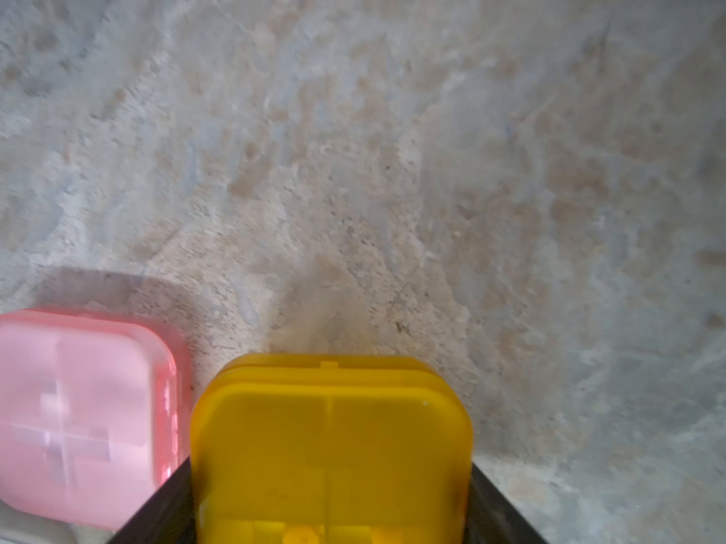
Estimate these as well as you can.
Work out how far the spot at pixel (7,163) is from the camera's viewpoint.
Around 3.9 in.
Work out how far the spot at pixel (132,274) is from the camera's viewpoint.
Around 4.1 in.
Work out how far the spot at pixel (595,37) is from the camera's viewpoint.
Around 3.9 in.
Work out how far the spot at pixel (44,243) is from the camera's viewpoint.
Around 4.0 in.
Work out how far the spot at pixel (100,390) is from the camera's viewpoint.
Around 3.6 in.
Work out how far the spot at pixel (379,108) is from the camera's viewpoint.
Around 3.9 in.
